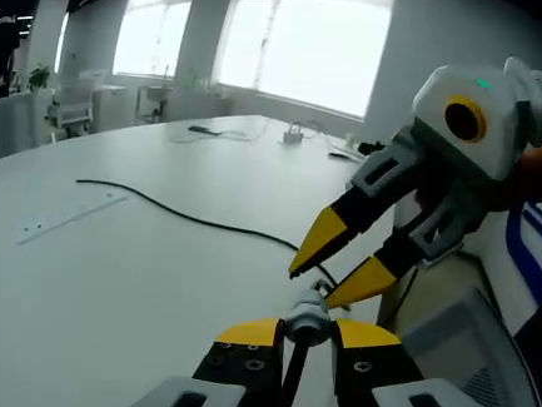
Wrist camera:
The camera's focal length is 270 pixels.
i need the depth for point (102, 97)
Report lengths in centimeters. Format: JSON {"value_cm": 275.8}
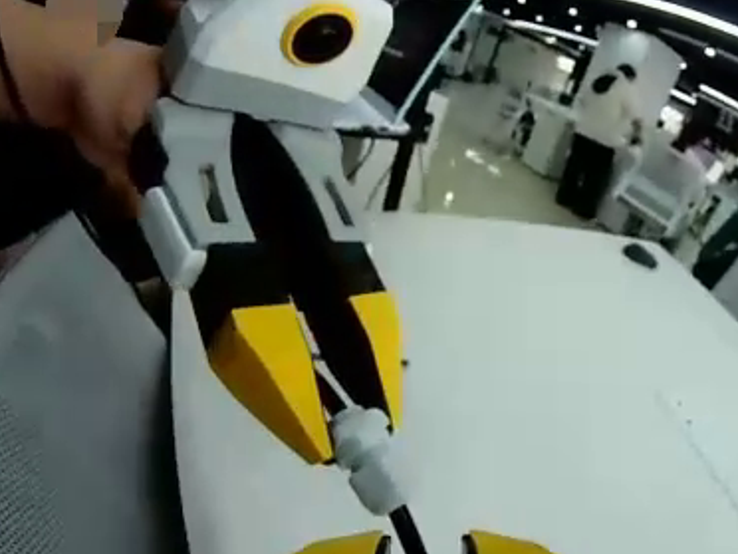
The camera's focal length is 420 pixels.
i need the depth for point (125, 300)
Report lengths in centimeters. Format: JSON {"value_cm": 33.8}
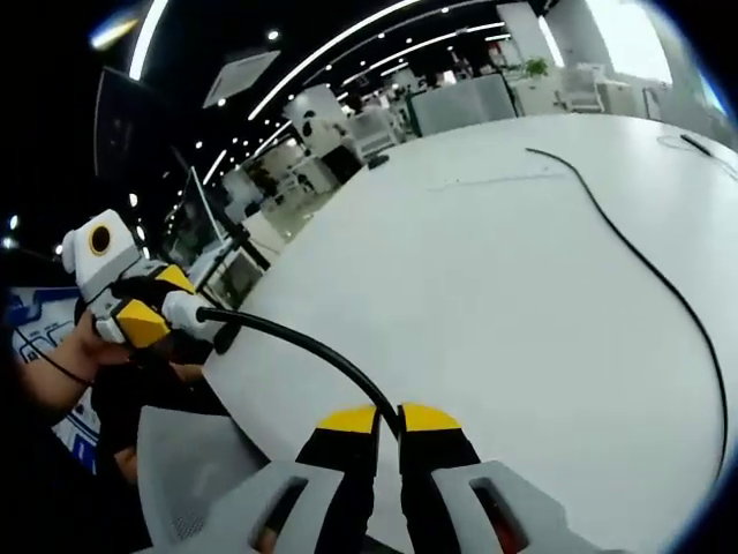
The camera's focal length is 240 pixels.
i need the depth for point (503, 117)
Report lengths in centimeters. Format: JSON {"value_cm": 73.8}
